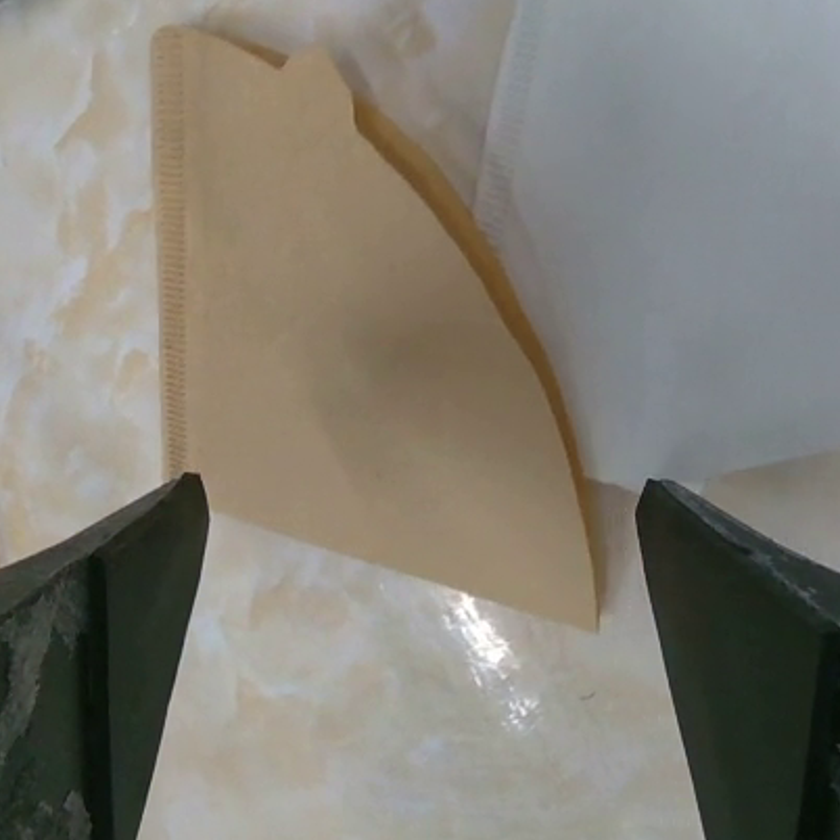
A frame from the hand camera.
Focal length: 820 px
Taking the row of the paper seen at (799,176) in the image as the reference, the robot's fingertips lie below it.
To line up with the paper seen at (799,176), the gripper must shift right.
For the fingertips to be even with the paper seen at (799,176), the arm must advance 3.5 cm.
